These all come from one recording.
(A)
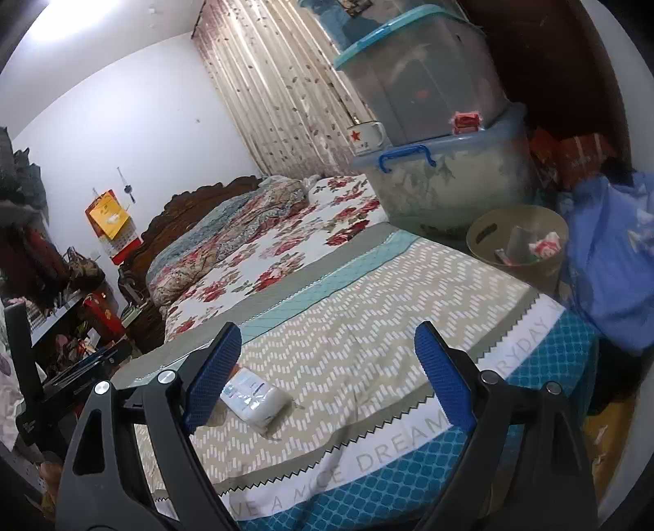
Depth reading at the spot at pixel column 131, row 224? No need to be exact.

about 1856 millimeters

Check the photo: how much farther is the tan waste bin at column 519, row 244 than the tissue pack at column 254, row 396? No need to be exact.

about 137 millimeters

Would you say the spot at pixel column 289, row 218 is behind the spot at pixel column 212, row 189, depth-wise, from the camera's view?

nope

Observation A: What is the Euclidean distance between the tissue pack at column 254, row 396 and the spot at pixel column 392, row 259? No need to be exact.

about 357 millimeters

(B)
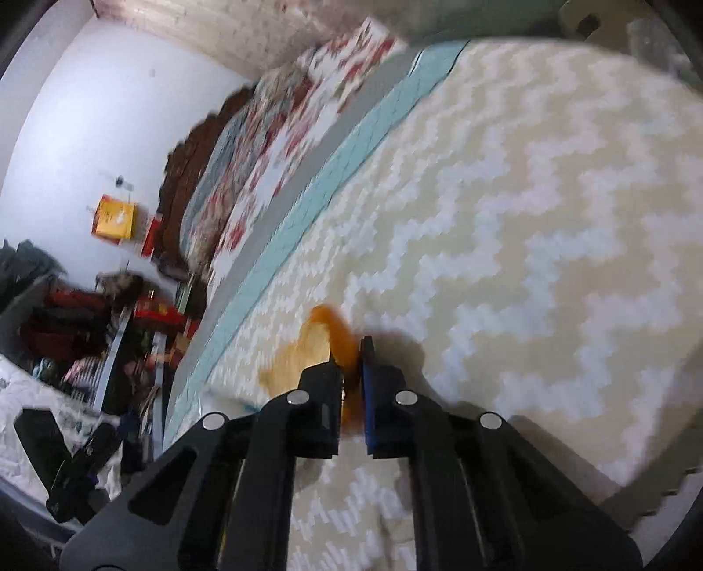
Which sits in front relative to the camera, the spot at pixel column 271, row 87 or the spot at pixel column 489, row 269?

the spot at pixel column 489, row 269

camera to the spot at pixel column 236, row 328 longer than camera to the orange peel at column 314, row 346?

yep

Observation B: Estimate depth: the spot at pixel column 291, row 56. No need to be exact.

about 1274 millimeters

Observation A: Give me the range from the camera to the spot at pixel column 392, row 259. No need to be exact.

about 495 millimeters

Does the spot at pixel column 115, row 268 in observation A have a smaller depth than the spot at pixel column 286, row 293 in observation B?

nope

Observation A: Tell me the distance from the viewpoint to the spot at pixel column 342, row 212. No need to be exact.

about 1162 millimeters

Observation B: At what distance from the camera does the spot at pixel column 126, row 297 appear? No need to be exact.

about 1623 millimeters

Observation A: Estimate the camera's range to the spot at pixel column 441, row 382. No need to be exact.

about 83 millimeters

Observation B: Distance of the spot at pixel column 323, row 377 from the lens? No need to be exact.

about 93 millimeters

